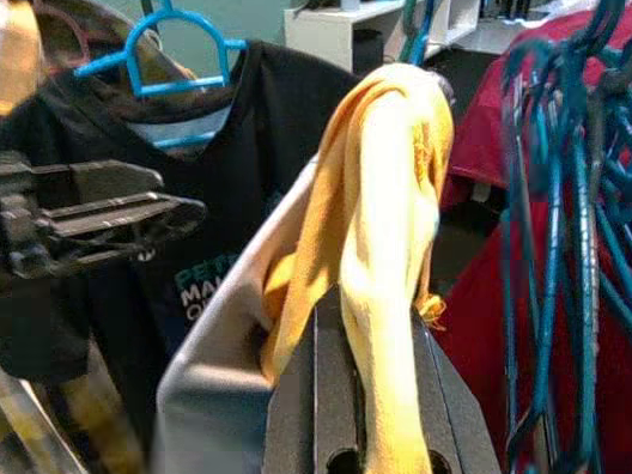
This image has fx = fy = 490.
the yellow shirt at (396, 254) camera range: 0.082 meters
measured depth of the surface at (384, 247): 0.080 meters
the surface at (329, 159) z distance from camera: 0.118 meters
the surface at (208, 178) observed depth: 0.465 meters
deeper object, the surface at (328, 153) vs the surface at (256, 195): the surface at (256, 195)
